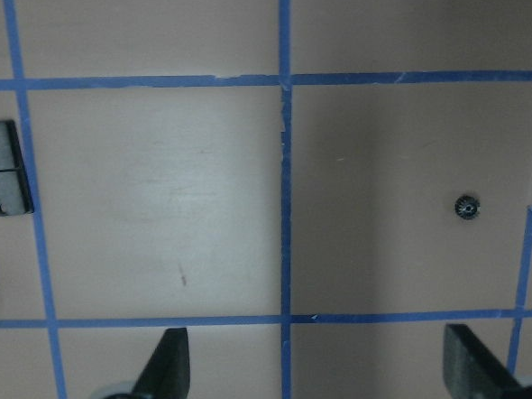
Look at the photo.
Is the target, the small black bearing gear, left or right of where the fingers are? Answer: right
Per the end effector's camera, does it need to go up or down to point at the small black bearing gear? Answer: up
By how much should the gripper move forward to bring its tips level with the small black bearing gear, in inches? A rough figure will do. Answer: 9in
